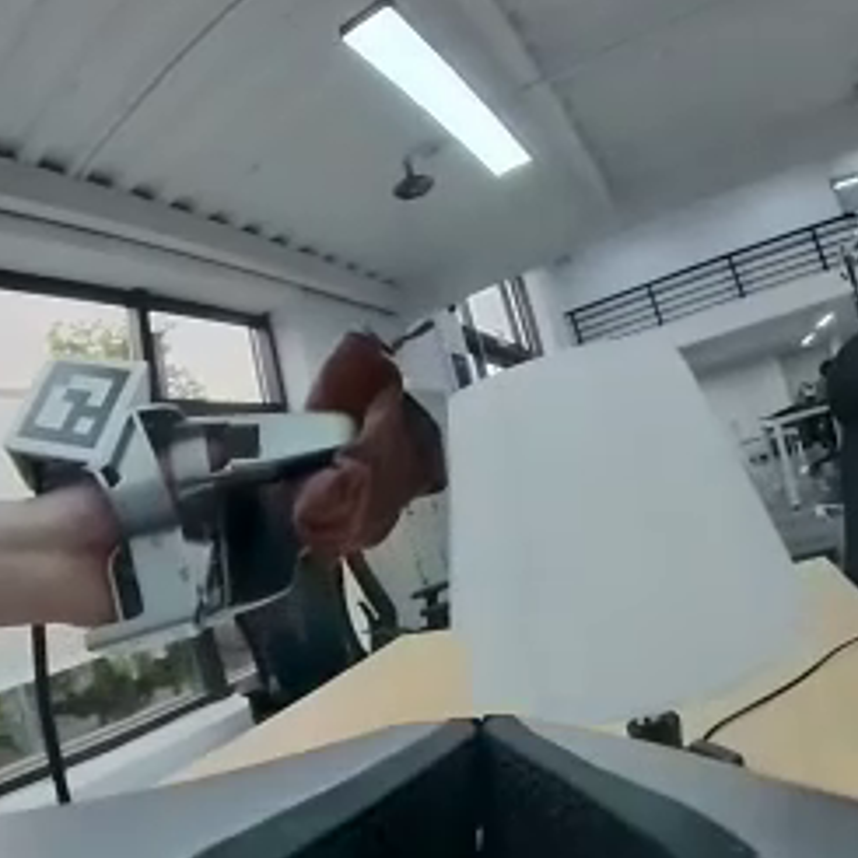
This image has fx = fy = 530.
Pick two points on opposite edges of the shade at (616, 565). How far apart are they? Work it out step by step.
True size ≈ 16.8 cm
Edge pixels: (564, 356), (653, 713)
Apparent size = √((653 - 564)² + (713 - 356)²) = 368 px
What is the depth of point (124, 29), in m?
1.322
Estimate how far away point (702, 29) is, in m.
2.033
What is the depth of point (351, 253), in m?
3.506
